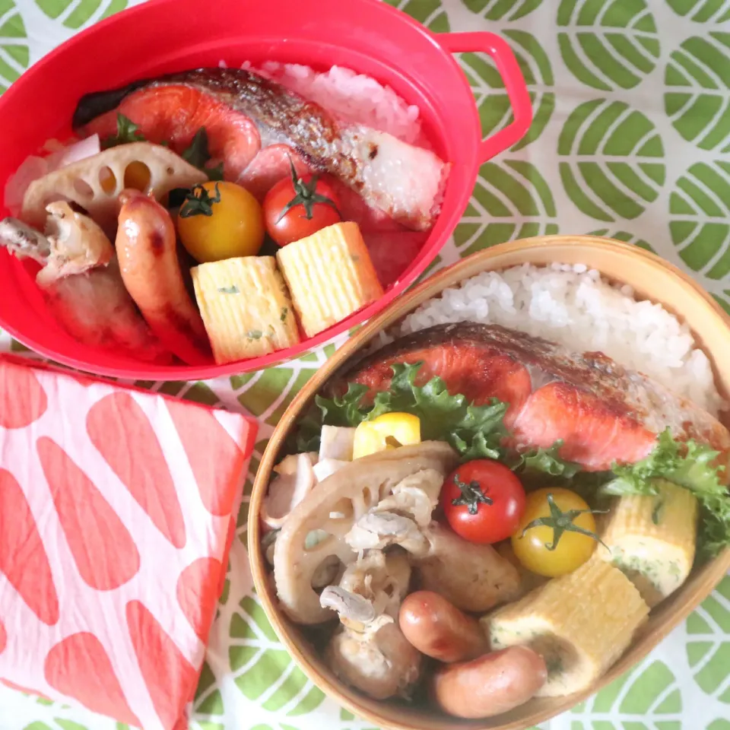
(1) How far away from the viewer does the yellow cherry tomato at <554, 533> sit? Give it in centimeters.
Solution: 28.4 centimeters, roughly.
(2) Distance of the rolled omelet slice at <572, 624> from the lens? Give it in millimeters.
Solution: 275 millimeters.
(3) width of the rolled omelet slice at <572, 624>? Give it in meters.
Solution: About 0.031 meters.
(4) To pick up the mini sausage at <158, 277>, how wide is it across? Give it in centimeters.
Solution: 1.6 centimeters or so.
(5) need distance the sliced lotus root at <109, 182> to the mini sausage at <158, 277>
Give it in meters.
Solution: Roughly 0.040 meters.
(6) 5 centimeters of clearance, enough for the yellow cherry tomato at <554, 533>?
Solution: Yes.
